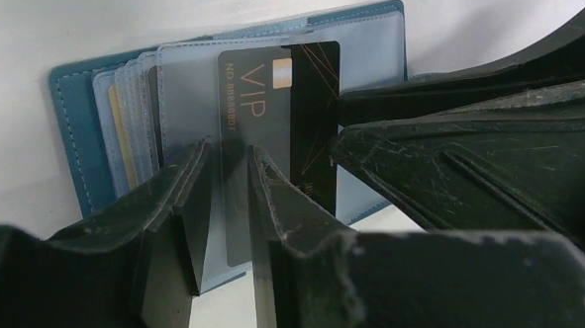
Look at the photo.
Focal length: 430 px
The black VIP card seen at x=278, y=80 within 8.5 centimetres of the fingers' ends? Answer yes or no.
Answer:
Yes
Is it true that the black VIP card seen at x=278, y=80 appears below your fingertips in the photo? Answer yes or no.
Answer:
No
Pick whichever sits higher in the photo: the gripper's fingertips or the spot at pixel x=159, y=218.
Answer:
The gripper's fingertips
